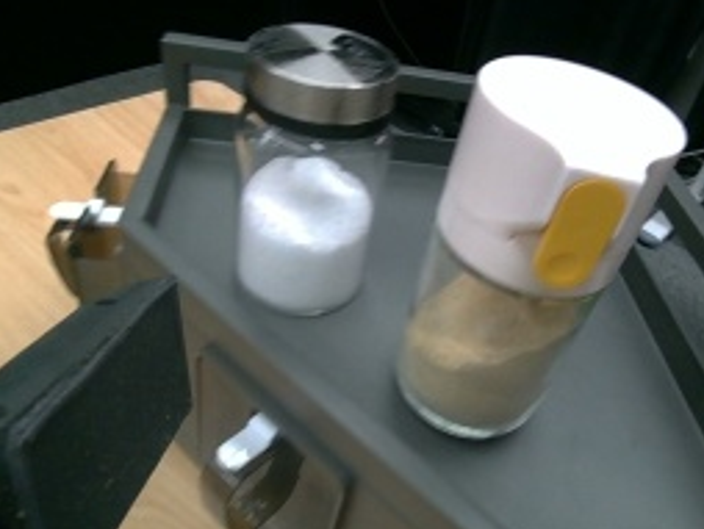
Scanning the image left to right, which of the white lid at pixel x=572, y=139 or the metal lid at pixel x=320, y=73 would the arm reach last?
Options: the metal lid | the white lid
the white lid

If someone said the white lid at pixel x=572, y=139 is to the right of the metal lid at pixel x=320, y=73 in this photo, would they be wrong?
Options: yes | no
no

